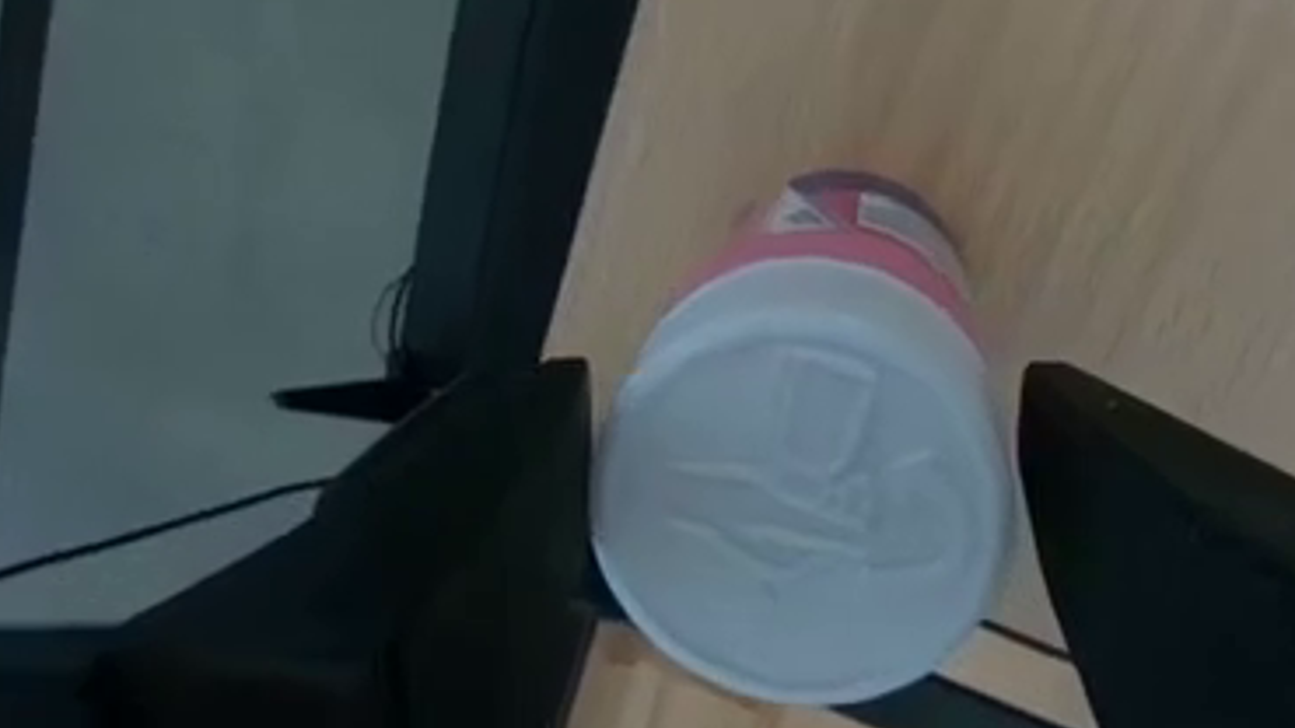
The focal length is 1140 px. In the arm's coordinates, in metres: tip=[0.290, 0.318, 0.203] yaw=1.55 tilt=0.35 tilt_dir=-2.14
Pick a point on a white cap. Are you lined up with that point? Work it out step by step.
White cap: pixel (803, 502)
Spot straight below the gripper: (830, 421)
Gap right in the image: about 0.000 m
Gap up in the image: about -0.003 m
Image right, in the arm's axes = (cos(yaw), sin(yaw)) = (cos(1.55), sin(1.55)) = (0.021, 1.000)
Image up, in the arm's axes = (-sin(yaw), cos(yaw)) = (-1.000, 0.021)
Move = gap right * image right + gap up * image up = 0.000 * (0.021, 1.000) + (-0.003) * (-1.000, 0.021) = (0.003, 0.000) m
Target = tip + move = (0.290, 0.318) + (0.003, 0.000) = (0.293, 0.318) m
Distance to move = sqrt(0.003^2 + 0.000^2) = 0.003 m
Lined up (within 0.02 m)? 0.003 < 0.02, so yes
